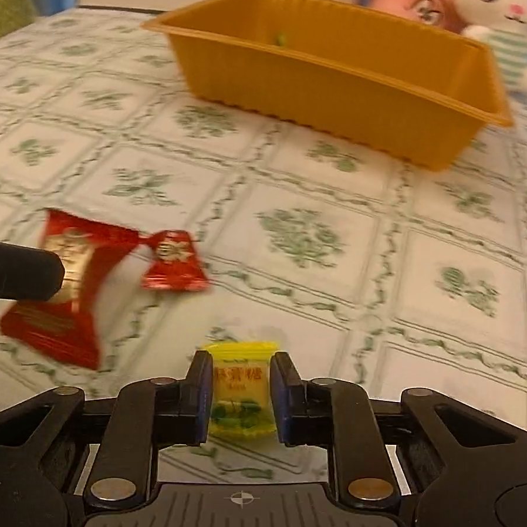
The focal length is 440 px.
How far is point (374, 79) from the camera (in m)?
0.248
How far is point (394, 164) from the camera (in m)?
0.300
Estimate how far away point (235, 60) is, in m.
0.294
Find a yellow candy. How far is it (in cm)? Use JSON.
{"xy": [240, 411], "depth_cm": 13.4}
